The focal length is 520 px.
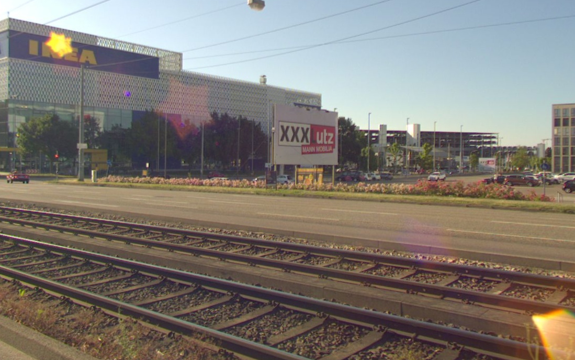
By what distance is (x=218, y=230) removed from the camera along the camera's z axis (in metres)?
12.2

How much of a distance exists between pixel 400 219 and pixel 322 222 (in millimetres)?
2562

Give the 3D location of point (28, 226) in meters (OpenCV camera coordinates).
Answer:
(-6.73, 1.17, 13.04)

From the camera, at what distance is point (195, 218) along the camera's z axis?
15.1m

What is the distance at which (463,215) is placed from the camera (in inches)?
715

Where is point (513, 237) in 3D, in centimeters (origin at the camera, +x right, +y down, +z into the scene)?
(474, 115, 1168)

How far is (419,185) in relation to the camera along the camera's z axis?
101 ft

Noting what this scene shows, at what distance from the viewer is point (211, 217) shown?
15.4 meters

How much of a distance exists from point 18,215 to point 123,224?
561 cm

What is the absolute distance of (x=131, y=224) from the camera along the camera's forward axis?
12.6 m

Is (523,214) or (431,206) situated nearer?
(523,214)

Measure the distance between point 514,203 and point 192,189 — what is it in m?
19.7

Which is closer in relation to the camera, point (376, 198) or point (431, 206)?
point (431, 206)

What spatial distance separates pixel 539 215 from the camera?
753 inches

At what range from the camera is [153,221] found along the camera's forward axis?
556 inches

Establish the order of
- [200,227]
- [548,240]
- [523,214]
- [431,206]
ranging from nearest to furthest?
1. [548,240]
2. [200,227]
3. [523,214]
4. [431,206]

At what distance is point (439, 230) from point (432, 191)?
1770cm

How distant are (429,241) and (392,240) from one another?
73 centimetres

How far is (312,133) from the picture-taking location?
4037cm

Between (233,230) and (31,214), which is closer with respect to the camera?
(233,230)

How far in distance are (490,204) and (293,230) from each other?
13.4 meters

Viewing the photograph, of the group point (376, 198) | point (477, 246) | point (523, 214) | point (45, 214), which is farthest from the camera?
point (376, 198)

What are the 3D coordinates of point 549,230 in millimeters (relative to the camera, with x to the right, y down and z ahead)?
(6211, 1152, 13248)
